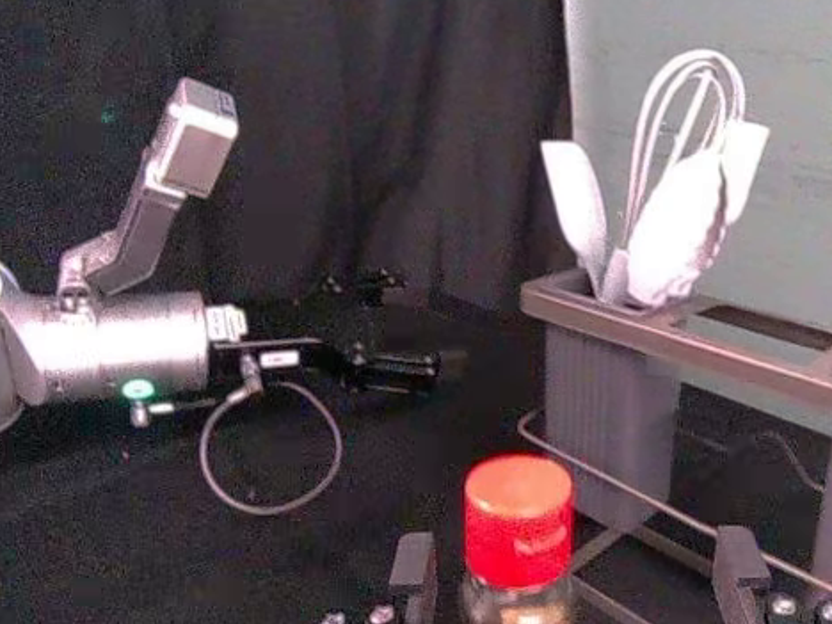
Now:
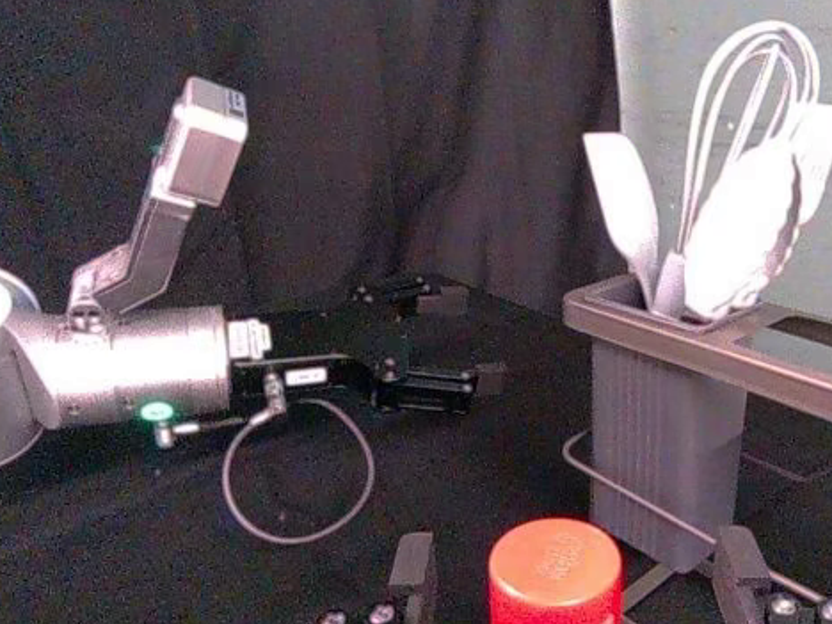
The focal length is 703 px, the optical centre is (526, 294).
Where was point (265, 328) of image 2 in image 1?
[241, 313]
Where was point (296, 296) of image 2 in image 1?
[257, 288]
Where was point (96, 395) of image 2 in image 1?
[82, 372]
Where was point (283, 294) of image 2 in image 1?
[244, 287]
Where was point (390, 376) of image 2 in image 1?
[358, 359]
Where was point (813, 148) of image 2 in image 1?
[738, 160]
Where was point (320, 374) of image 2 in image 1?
[293, 357]
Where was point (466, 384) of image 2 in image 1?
[429, 368]
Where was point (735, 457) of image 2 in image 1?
[671, 429]
